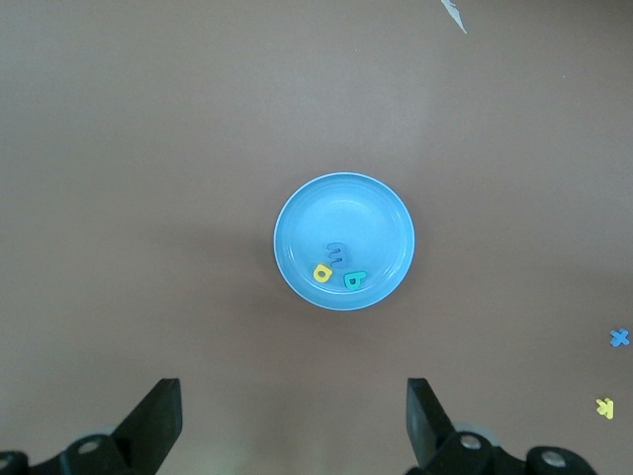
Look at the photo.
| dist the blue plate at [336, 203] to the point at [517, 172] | 26.2 cm |
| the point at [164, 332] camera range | 58.9 cm |
